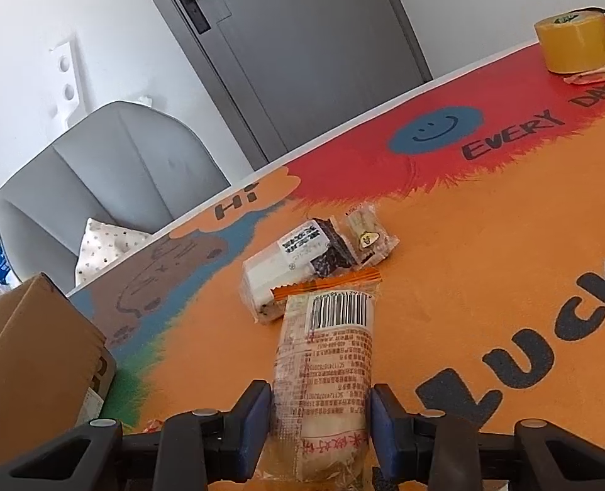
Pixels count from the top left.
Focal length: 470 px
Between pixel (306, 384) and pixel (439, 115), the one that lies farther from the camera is pixel (439, 115).
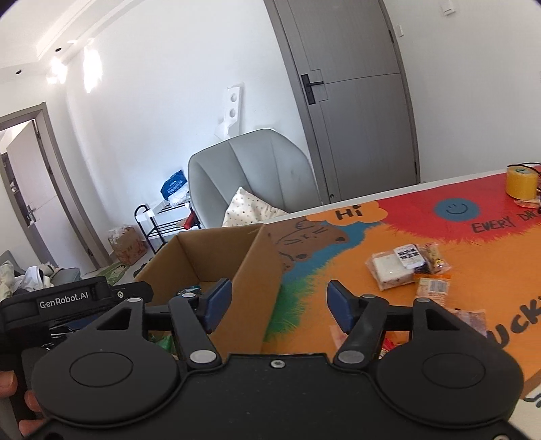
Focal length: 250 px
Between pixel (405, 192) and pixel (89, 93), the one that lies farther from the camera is pixel (89, 93).
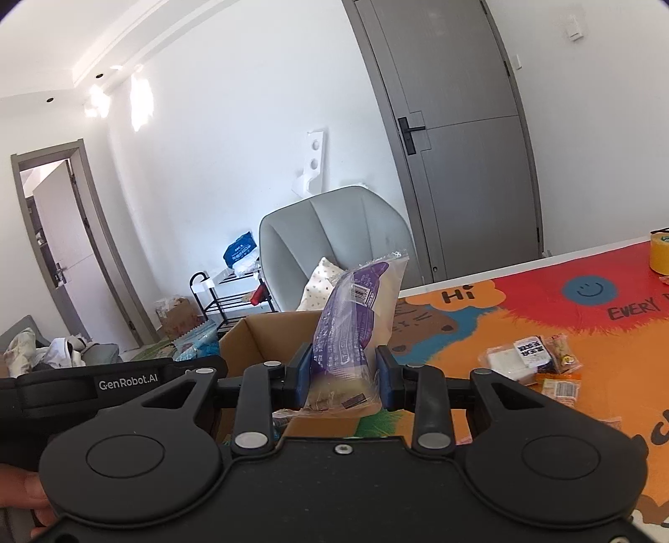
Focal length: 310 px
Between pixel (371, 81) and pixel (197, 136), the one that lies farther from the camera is pixel (197, 136).
